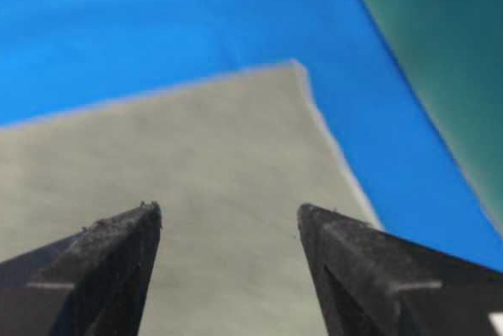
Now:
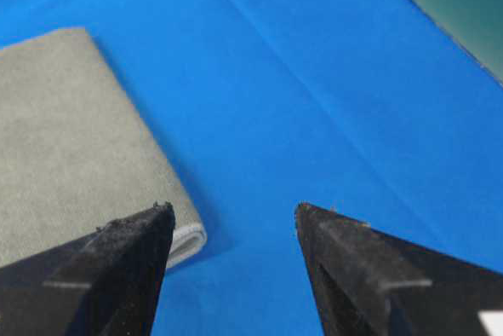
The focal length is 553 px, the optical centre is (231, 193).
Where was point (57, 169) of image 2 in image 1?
hidden
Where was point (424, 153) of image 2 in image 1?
out of view
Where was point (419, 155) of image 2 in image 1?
out of view
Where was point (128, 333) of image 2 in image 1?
on the gripper
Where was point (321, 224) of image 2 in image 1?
on the gripper
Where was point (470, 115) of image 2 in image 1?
hidden
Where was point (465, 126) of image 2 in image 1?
hidden
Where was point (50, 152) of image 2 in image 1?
hidden
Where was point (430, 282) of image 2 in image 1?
on the gripper
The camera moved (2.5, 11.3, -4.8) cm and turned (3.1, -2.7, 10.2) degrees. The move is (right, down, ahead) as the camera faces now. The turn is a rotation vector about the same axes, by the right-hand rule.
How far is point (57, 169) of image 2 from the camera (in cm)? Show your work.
Same point in image 1: hidden, so can't triangulate
Depth: about 38.2 cm
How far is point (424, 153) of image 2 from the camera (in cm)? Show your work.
Same point in image 1: out of view, so can't triangulate
Depth: about 38.7 cm
